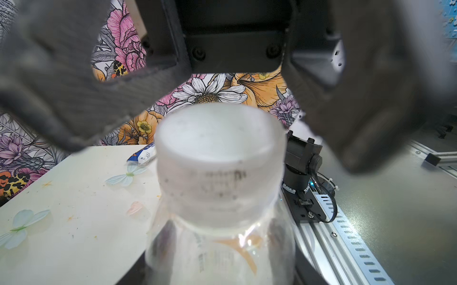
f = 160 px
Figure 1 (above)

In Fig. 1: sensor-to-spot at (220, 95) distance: 25 inches
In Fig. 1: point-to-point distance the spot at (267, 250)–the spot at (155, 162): 22 inches
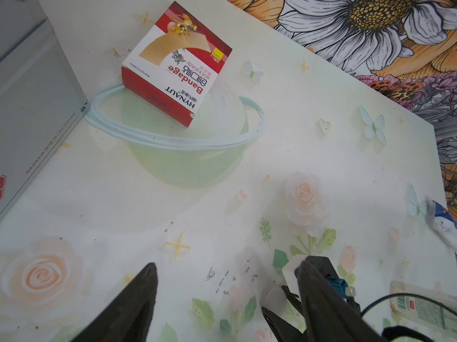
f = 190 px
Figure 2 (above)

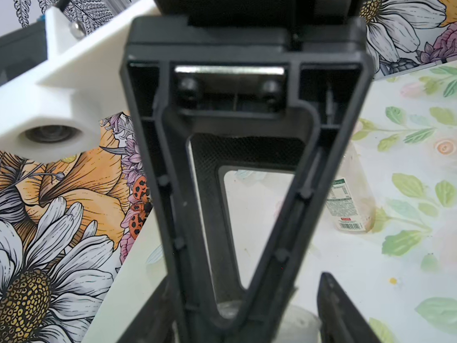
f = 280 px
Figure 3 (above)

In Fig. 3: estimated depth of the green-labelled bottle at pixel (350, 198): 13 inches
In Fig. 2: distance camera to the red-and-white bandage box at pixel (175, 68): 10 inches
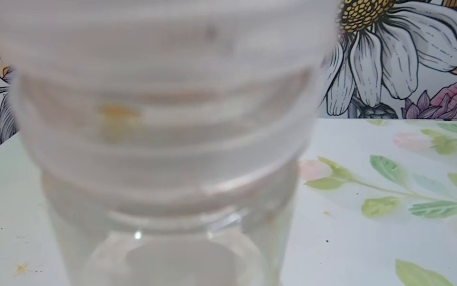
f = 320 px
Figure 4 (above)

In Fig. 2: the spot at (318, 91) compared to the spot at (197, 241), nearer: the spot at (197, 241)
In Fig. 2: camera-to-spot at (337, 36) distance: 16 inches
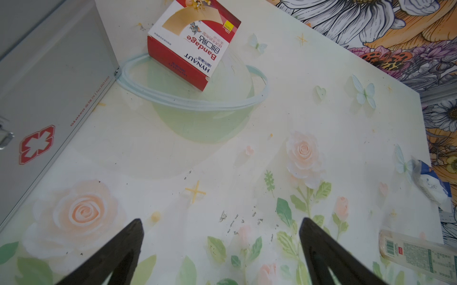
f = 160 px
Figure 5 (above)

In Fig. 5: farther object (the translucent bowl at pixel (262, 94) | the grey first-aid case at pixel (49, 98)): the translucent bowl
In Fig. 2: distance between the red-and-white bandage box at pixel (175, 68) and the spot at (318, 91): 13 inches
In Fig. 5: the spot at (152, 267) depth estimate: 8 inches
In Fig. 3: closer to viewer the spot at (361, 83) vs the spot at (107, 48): the spot at (361, 83)
